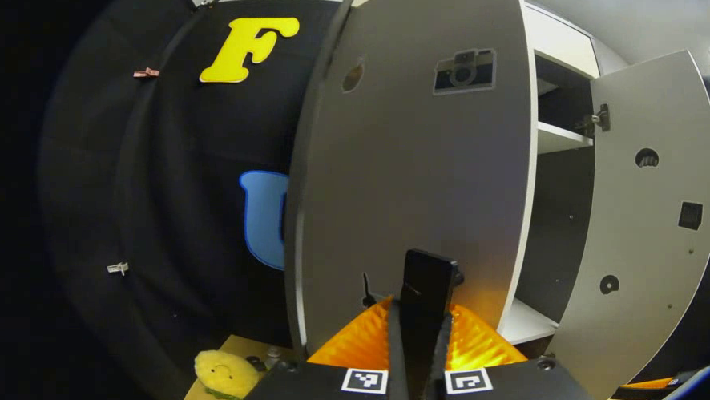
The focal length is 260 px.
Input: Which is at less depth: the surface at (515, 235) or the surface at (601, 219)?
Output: the surface at (515, 235)
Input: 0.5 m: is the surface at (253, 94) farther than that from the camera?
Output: yes
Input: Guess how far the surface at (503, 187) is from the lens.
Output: 0.108 m
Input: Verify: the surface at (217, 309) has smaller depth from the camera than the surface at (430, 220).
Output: no
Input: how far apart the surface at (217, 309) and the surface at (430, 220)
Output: 0.885 m
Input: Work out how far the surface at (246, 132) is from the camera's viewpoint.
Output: 0.675 m
